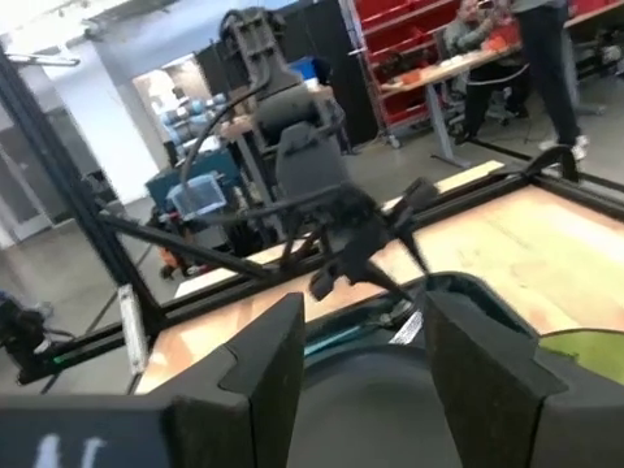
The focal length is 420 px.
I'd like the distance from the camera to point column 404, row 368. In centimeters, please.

41.9 cm

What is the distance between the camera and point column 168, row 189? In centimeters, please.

217.0 cm

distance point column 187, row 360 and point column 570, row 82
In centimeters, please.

299.3 cm

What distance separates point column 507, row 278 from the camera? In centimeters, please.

49.6 cm

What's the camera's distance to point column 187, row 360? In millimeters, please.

590 mm

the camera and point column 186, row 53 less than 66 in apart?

No

